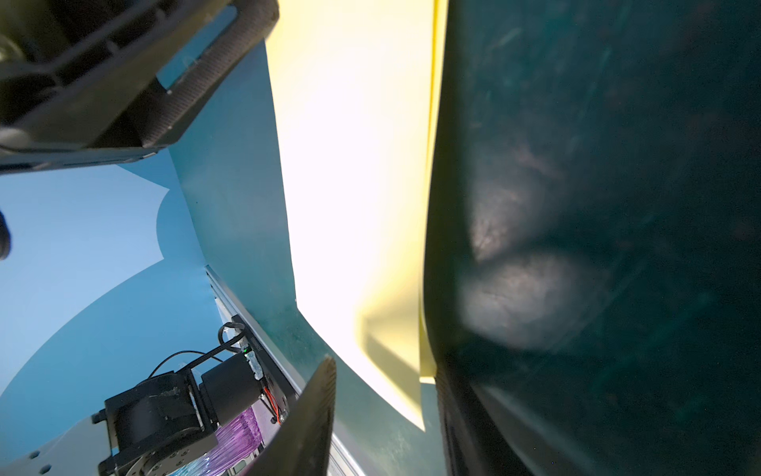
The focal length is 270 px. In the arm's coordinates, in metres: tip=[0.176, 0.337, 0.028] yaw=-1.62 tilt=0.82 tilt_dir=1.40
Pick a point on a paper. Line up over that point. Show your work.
Paper: at (354, 165)
Spot straight below the gripper: (406, 351)
Error right in the picture ≈ -0.024 m
Error up in the picture ≈ 0.065 m
Picture right, in the arm's axes = (cos(yaw), sin(yaw)) = (cos(-1.62), sin(-1.62)) = (-0.049, -0.999)
Picture up, in the arm's axes = (-sin(yaw), cos(yaw)) = (0.999, -0.049)
Move = error right · picture right + error up · picture up = -0.024 · (-0.049, -0.999) + 0.065 · (0.999, -0.049) = (0.066, 0.021) m
Goal = tip + move = (0.176, 0.337) + (0.066, 0.021) = (0.242, 0.358) m
Distance to move = √(0.066² + 0.021²) = 0.069 m
Lined up before the move (within 0.02 m)? 0.069 ≥ 0.02, so no
